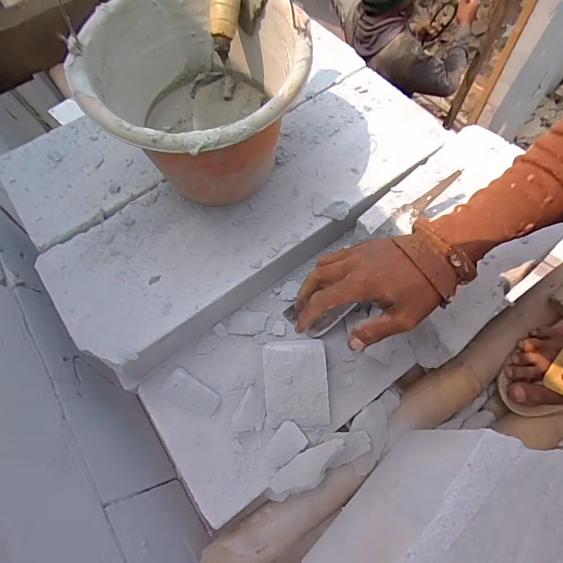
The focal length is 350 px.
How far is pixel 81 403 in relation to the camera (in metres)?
0.447

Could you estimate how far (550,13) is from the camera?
1.884m

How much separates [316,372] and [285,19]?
0.391 m

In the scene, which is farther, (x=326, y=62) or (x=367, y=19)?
(x=367, y=19)

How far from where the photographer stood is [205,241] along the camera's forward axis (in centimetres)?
46.3

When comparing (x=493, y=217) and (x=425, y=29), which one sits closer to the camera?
(x=493, y=217)

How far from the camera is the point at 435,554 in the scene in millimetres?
227

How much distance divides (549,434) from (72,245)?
2.145 ft

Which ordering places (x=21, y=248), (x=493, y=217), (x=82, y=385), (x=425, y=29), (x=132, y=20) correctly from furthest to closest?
1. (x=425, y=29)
2. (x=21, y=248)
3. (x=82, y=385)
4. (x=132, y=20)
5. (x=493, y=217)

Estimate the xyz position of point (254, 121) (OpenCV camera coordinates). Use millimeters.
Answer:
(-24, -144, 312)

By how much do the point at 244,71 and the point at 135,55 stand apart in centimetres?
13.9

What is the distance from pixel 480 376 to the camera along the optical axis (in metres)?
0.463

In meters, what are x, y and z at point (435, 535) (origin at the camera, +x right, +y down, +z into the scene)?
(0.103, 0.170, 0.233)

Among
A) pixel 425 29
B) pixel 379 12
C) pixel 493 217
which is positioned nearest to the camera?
pixel 493 217

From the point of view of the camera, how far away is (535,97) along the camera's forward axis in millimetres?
2188

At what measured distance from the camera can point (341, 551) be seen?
1.038ft

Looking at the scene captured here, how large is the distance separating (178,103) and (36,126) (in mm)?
1336

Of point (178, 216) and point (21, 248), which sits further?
point (21, 248)

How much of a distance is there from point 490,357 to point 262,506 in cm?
35.7

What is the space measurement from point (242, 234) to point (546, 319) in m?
0.429

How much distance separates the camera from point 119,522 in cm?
37.9

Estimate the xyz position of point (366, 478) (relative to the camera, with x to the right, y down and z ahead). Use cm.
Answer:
(10.3, 24.0, 42.4)

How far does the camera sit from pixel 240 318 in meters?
0.487
